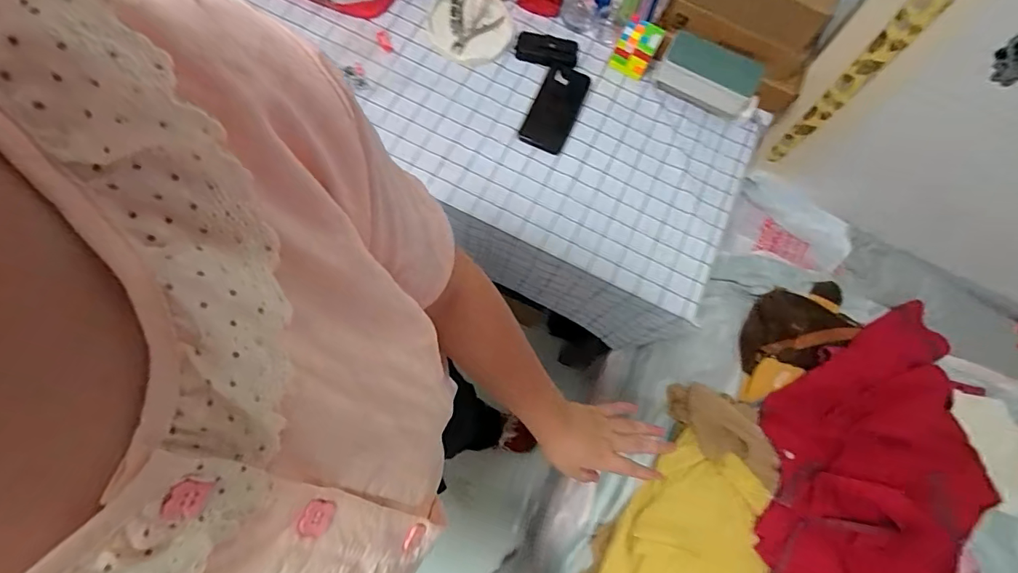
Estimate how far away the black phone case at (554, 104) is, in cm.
78.2
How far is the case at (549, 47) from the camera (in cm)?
80.4
